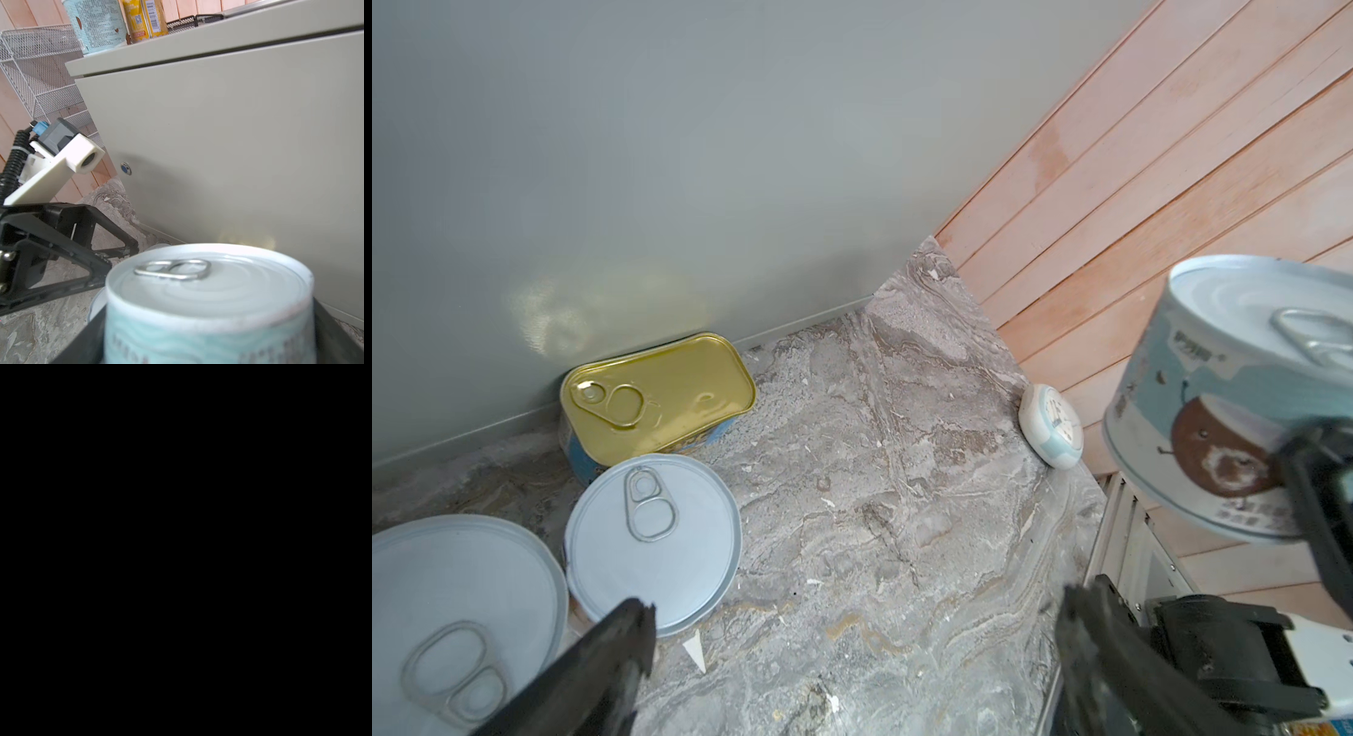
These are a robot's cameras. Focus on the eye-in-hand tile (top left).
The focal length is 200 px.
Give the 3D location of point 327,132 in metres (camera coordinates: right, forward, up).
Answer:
(0.123, 0.156, 0.040)

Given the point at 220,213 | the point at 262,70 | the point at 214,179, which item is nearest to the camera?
the point at 262,70

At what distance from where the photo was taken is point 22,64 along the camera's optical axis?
55.6 cm

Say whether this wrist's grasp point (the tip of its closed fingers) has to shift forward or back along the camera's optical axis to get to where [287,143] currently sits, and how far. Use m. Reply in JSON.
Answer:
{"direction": "forward", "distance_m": 0.089}

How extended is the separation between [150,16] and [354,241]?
0.40m

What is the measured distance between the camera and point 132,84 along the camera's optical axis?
0.28 metres

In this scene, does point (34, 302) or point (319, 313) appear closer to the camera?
point (319, 313)

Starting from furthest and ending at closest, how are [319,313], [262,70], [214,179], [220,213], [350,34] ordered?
[220,213] → [214,179] → [262,70] → [350,34] → [319,313]

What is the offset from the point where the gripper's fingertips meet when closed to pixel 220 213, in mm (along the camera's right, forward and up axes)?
(47, 211, 5)

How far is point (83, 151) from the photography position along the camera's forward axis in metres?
0.21

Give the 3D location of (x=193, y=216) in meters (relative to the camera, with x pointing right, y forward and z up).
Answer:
(0.022, 0.355, -0.057)

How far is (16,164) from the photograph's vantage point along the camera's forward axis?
0.689 ft

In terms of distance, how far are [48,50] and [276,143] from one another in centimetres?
64.9

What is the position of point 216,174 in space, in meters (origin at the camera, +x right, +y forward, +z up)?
(0.047, 0.267, 0.009)

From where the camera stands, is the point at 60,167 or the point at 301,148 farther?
the point at 60,167

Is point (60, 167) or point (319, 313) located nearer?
point (319, 313)

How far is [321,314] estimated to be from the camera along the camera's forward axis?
0.249 feet

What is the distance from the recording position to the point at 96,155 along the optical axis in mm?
229

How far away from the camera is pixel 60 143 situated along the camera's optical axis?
0.21 metres

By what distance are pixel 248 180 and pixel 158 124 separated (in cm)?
14.2

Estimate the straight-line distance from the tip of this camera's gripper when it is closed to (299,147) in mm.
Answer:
152

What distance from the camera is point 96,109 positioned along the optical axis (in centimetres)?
36.3

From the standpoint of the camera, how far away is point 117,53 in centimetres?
26.2

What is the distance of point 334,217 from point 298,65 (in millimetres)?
144

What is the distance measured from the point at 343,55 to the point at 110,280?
188 mm

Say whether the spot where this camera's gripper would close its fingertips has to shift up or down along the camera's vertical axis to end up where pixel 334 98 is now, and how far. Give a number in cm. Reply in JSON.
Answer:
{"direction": "up", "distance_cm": 10.9}

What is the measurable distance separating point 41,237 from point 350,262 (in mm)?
298
